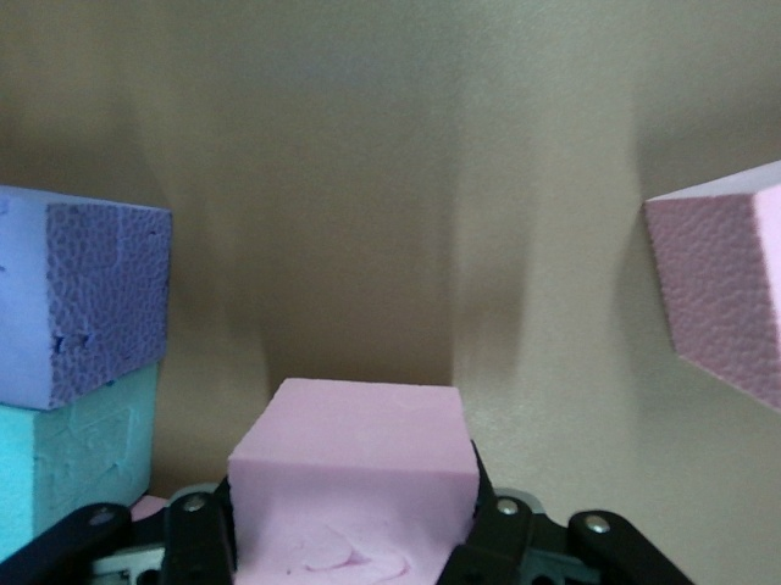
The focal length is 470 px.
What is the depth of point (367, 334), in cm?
18.3
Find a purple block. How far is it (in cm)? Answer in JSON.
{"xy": [82, 261], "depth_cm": 13.7}
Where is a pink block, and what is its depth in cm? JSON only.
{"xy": [354, 475], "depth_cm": 11.1}
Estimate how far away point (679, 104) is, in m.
0.165
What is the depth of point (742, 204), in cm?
11.8
